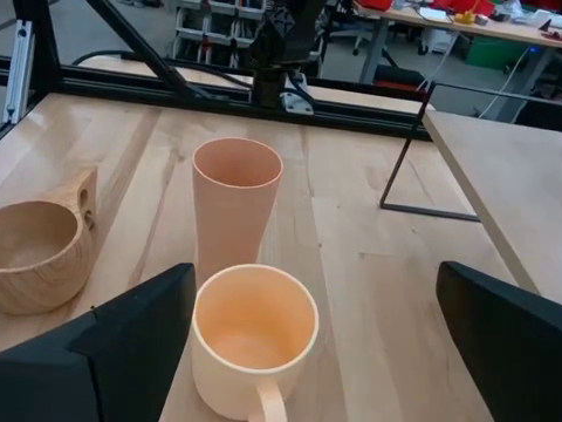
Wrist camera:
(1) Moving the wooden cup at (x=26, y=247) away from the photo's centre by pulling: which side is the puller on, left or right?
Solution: Left.
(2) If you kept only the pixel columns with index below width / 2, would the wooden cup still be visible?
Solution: Yes.
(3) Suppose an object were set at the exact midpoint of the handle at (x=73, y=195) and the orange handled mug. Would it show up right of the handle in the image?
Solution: Yes.
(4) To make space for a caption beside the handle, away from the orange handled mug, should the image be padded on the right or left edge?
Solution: Left.
